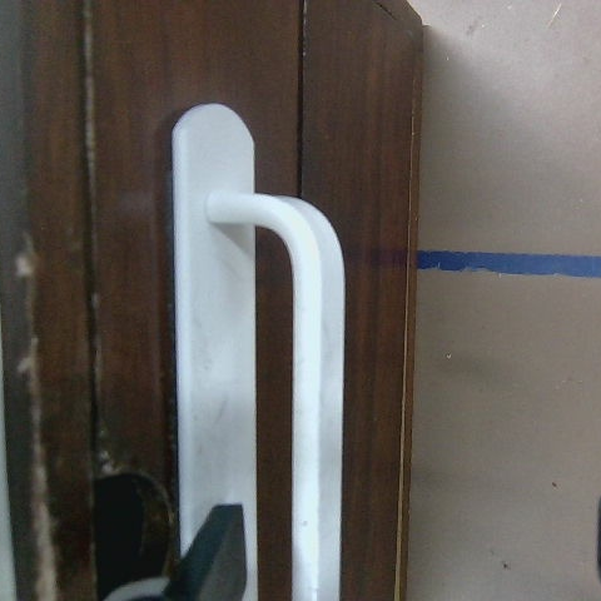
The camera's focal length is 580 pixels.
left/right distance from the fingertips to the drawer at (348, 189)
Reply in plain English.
That's 2.2 cm to the left.
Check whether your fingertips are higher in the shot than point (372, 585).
Yes.
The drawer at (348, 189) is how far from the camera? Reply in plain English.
The camera is 21.6 cm from the drawer at (348, 189).
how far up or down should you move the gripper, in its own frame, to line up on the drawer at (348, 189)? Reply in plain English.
Moving 9.3 cm up aligns it.
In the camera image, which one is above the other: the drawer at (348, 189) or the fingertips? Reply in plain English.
The drawer at (348, 189) appears above the fingertips in the camera image.
